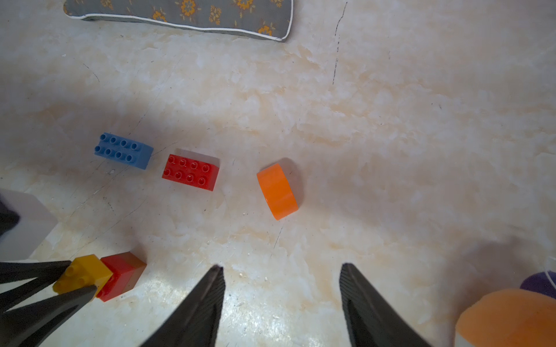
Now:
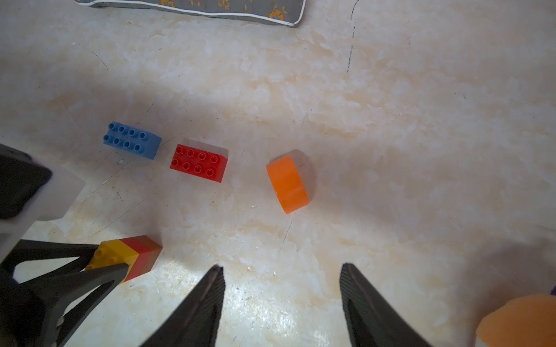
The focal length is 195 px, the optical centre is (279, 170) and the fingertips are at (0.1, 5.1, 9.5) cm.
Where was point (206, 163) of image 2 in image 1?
[198, 172]
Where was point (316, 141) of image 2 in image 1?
[305, 150]
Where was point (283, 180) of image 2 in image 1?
[273, 187]
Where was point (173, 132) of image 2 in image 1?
[165, 142]
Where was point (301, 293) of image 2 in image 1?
[292, 297]
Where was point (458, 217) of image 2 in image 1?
[438, 219]
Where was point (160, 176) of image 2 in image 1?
[152, 185]
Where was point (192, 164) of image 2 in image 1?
[184, 173]
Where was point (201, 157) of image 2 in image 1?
[193, 166]
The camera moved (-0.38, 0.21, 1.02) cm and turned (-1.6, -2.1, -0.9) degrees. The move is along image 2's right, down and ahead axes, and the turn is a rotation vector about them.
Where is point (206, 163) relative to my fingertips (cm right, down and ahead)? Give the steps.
Same point in image 1: (198, 172)
Lens distortion: small
With the camera's turn undone = (198, 172) rotated by (1.6, 2.1, 0.9) degrees = (206, 165)
Parallax in y = 165 - 163 = 2 px, too small to triangulate
Estimated depth ≈ 25.0 cm
Right of the camera = (x - centre x) × depth / focal length = (206 - 279) × 25.0 / 195 = -9.4 cm
Down from the camera = (y - centre y) × depth / focal length = (163 - 170) × 25.0 / 195 = -0.9 cm
From the fingertips = (right, down, depth) - fingertips = (-9.4, -0.9, 25.0) - (0.1, 5.1, 9.5) = (-9.5, -6.0, 15.5) cm
Is that point where the fingertips would close? no
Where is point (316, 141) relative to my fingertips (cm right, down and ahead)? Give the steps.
Same point in image 1: (305, 150)
Lens distortion: small
With the camera's turn undone = (305, 150) rotated by (1.6, 2.1, 0.9) degrees = (313, 145)
Parallax in y = 145 - 141 = 4 px, too small to triangulate
Estimated depth ≈ 26.4 cm
Right of the camera ≈ 5.0 cm
Down from the camera ≈ -3.7 cm
From the fingertips = (right, down, depth) - fingertips = (5.0, -3.7, 26.4) - (0.1, 5.1, 9.5) = (4.9, -8.8, 16.9) cm
Is that point where the fingertips would close? no
